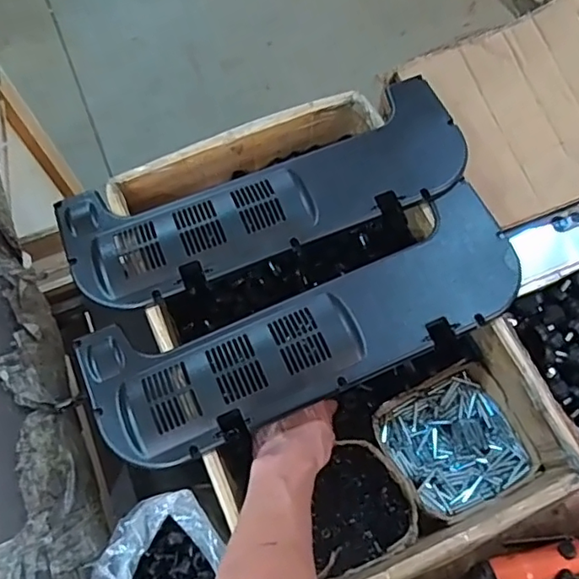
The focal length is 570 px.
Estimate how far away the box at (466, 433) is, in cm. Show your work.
Endpoints: (412, 389), (481, 508)
Actual size ~ 16.4 cm
Size in pixels = sqrt((481 - 412)**2 + (508 - 389)**2) = 138 px
Depth = focal length * actual size / size in pixels = 570 * 16.4 / 138 = 67.7 cm
